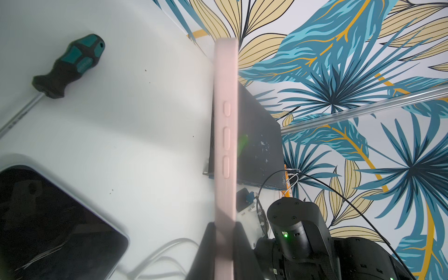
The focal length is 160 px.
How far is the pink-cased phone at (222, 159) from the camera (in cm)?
7.3
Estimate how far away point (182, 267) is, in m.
0.271
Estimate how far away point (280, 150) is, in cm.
69.3
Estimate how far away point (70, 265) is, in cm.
16.5
